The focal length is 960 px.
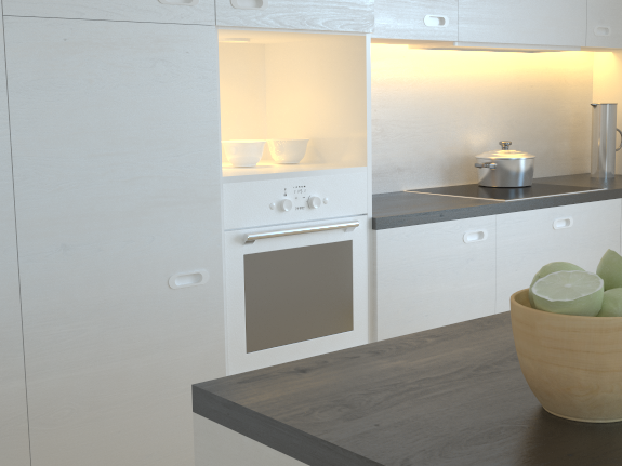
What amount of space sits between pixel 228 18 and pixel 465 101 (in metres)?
1.74

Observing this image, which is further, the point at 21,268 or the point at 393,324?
the point at 393,324

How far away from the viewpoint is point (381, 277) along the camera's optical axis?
320cm

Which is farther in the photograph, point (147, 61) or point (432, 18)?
point (432, 18)

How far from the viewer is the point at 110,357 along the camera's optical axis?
2.61 m

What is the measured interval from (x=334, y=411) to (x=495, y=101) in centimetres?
332

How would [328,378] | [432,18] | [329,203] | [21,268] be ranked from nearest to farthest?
[328,378] → [21,268] → [329,203] → [432,18]

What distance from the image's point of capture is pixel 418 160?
407 centimetres

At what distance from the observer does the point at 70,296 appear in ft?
8.27

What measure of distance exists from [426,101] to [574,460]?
3141 millimetres

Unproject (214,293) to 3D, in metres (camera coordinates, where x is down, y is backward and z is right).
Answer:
(0.18, -2.79, -0.28)

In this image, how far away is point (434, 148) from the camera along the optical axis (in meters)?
4.12

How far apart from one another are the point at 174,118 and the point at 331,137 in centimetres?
76

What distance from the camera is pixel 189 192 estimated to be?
271 cm

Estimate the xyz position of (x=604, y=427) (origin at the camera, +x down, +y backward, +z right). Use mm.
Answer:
(234, -1137, 353)

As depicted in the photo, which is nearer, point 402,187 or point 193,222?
point 193,222

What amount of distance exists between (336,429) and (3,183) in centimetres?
150

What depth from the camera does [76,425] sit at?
2.57 m

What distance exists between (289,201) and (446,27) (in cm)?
107

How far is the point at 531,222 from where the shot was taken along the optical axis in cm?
366

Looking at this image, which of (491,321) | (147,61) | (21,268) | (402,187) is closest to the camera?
(491,321)

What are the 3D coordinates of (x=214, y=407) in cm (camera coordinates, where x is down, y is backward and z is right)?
(24, -131, -13)

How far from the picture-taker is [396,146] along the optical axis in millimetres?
3984
